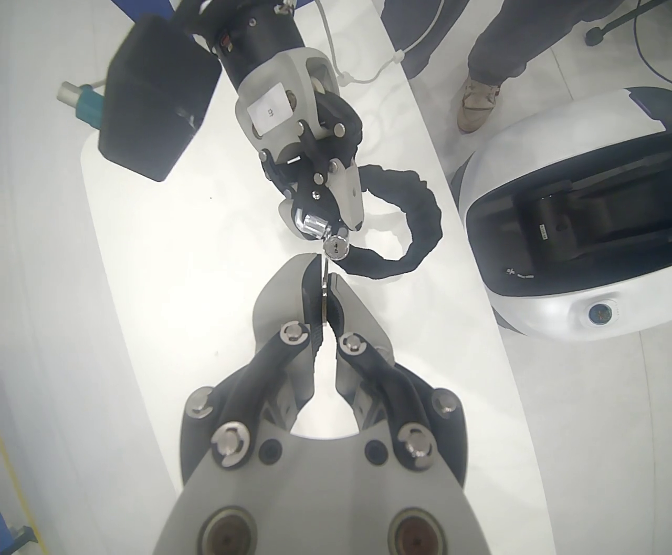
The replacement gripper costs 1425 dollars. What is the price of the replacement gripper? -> 1425 dollars
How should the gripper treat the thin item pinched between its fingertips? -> Hold it firmly and keep it straight so it doesn't slip or bend.
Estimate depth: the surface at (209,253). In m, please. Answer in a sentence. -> That's 0.413 m.
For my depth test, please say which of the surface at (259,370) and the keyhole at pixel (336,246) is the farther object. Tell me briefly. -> the keyhole at pixel (336,246)
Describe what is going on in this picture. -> Two robot grippers meet over a white table, one holding a lock with a black sleeved loop and the other holding a thin metal key, with a white and black robot and a person's legs off to the side.
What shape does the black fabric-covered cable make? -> A curved loop, like a ring
